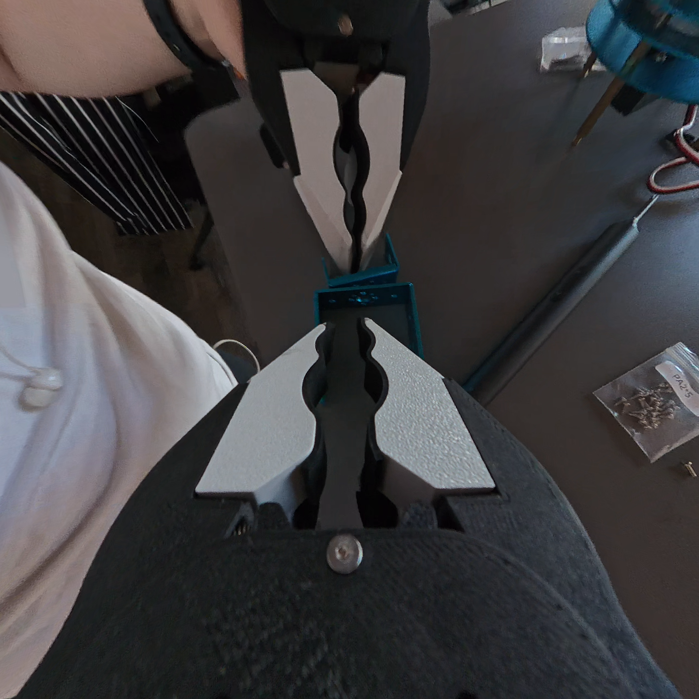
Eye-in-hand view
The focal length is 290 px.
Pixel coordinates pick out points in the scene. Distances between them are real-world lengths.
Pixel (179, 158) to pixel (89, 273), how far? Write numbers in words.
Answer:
Nine hundred forty-one millimetres.
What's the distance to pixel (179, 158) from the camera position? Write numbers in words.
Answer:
Nine hundred ten millimetres.
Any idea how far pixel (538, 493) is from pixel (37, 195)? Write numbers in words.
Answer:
Two thousand six hundred ninety-one millimetres.
